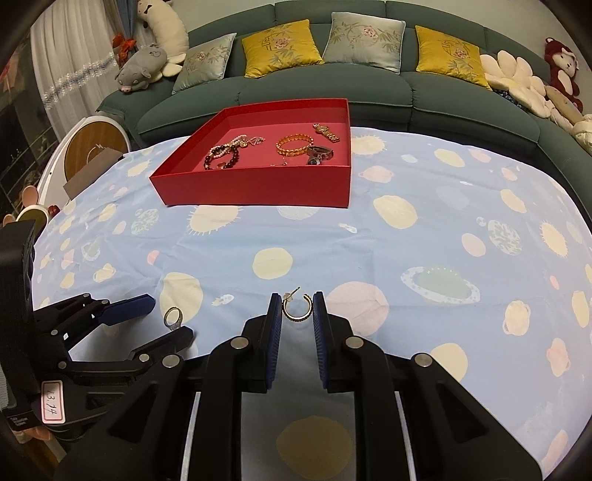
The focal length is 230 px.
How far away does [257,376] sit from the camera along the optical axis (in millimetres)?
64

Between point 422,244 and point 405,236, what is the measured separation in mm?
18

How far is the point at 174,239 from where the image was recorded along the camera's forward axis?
23.1 cm

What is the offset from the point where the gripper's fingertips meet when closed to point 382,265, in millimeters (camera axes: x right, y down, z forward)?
(69, -16, 48)

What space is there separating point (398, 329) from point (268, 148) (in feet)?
0.994

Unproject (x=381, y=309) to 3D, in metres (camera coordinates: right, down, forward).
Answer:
(0.063, 0.051, 0.154)

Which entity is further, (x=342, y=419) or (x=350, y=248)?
(x=350, y=248)

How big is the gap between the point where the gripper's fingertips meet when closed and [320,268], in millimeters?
60

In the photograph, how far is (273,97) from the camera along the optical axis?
778 mm

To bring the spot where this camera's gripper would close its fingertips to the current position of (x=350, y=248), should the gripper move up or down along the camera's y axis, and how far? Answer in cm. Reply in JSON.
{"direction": "up", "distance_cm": 3.0}

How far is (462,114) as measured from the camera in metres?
0.593

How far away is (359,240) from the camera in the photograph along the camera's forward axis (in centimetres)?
19.7

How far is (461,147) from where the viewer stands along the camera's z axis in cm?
29.2

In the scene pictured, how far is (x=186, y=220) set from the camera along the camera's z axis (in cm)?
24.8

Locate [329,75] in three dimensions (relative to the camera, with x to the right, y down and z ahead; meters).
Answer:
(0.139, -0.679, 0.756)

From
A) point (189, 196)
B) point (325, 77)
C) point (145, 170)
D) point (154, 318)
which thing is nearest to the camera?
point (154, 318)

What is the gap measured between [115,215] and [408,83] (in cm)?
103.9

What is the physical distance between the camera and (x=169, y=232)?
0.240 m

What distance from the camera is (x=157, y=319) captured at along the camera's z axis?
0.168 metres

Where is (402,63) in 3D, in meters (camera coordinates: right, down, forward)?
(0.558, -0.931, 0.832)

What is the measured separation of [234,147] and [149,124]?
1069 millimetres

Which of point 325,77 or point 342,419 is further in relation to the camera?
point 325,77

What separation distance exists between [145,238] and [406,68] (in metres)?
1.330

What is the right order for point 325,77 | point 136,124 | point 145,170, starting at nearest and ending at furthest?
point 145,170
point 325,77
point 136,124

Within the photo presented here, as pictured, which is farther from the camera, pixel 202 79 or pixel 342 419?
pixel 202 79

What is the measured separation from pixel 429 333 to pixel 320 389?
0.086 metres

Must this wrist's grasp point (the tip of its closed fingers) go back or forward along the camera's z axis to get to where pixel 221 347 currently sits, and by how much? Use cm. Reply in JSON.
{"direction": "back", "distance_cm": 5.7}
